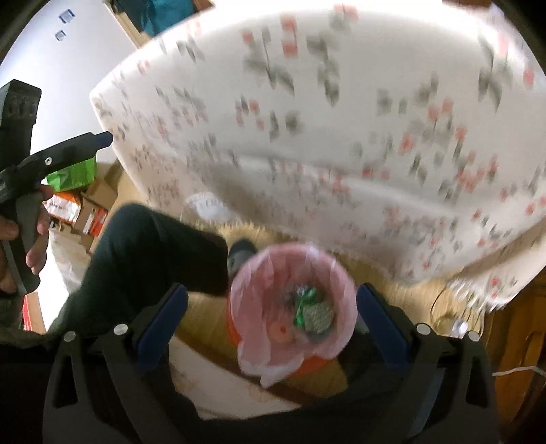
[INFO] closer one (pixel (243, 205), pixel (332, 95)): pixel (332, 95)
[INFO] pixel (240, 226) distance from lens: 83.5 centimetres
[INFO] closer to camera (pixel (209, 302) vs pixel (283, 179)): pixel (283, 179)
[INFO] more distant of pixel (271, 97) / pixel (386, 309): pixel (271, 97)
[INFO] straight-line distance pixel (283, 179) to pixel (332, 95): 16.7 centimetres
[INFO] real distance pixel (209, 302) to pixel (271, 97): 72.9 centimetres
